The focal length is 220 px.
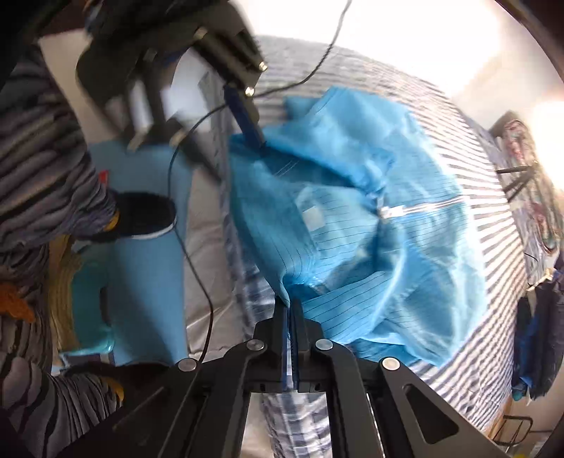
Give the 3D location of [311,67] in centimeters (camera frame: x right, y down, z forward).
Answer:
(5.6, -33.4, 32.0)

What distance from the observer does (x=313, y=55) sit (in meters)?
0.339

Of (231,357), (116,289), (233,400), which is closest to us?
(233,400)

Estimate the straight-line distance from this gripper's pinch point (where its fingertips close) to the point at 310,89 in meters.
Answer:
0.332

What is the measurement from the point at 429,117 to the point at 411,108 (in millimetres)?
71

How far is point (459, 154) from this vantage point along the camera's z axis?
14.46 inches

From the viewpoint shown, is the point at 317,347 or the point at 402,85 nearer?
the point at 317,347

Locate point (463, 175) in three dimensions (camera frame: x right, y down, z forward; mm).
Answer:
(400, -143, 343)

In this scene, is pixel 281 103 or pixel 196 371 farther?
pixel 281 103

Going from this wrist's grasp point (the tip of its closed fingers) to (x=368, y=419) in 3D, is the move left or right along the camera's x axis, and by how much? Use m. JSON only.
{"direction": "right", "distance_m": 0.022}

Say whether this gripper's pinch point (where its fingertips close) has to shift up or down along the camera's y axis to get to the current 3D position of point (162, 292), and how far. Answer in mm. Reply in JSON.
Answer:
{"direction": "down", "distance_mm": 77}

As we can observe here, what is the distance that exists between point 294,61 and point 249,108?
1.076 ft

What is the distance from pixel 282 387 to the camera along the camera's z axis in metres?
0.065

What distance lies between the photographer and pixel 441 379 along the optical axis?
0.202m

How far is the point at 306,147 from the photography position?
0.575 feet

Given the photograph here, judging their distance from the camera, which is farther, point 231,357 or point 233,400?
point 231,357

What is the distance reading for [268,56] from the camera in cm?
30.7

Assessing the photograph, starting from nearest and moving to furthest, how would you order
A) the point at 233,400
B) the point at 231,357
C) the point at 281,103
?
the point at 233,400 → the point at 231,357 → the point at 281,103

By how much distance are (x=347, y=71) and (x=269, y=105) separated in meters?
0.245

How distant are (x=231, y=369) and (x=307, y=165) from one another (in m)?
0.171

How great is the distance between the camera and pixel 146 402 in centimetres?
4.3

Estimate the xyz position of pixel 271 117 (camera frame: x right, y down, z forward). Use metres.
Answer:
(-0.015, -0.163, 0.256)

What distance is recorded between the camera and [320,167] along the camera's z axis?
0.186 metres

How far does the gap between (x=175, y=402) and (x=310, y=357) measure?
0.052 metres

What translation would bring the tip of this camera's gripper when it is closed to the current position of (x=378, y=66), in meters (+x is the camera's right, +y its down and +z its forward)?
(0.257, -0.504, 0.273)

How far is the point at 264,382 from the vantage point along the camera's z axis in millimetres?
65
